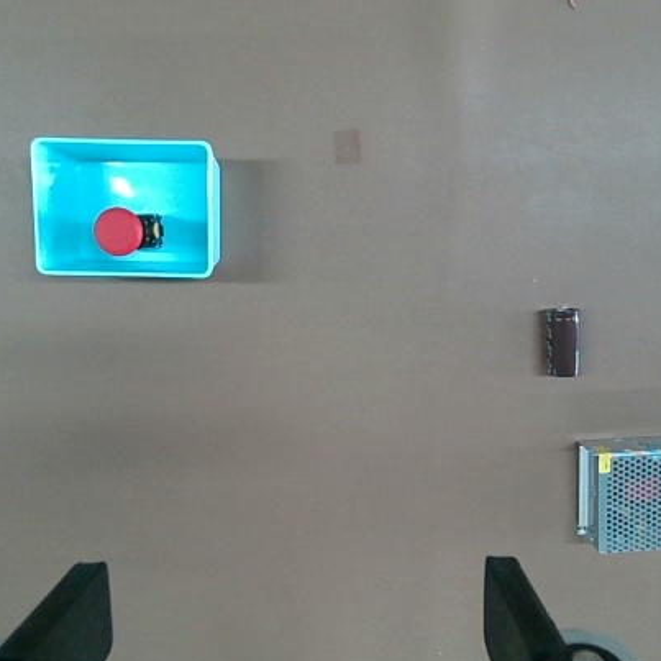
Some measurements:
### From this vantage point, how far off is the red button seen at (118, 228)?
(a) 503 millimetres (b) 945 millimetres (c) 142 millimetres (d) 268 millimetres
(a)

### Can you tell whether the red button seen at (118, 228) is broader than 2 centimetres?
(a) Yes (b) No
(a)

